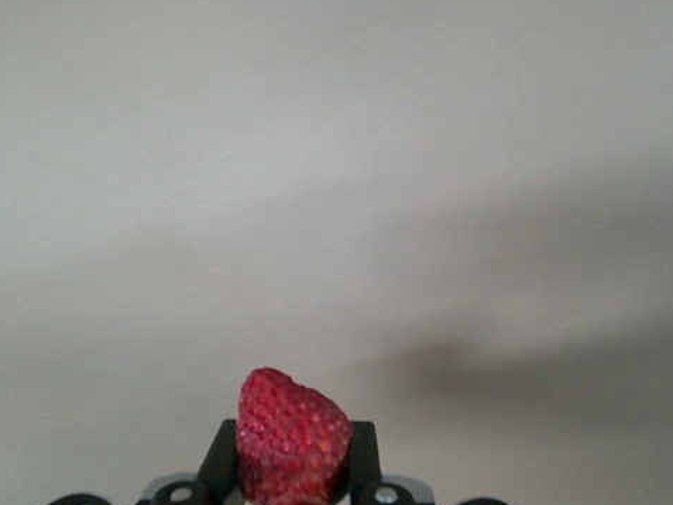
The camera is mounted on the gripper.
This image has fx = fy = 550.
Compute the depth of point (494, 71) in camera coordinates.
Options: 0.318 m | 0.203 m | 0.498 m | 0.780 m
0.203 m

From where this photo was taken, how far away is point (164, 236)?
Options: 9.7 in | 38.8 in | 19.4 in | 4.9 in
9.7 in

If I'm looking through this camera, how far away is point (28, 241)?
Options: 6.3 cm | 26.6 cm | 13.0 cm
26.6 cm

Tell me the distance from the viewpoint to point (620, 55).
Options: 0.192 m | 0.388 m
0.192 m

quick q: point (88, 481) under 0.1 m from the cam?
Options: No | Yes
No

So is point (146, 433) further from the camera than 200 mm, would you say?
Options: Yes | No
Yes

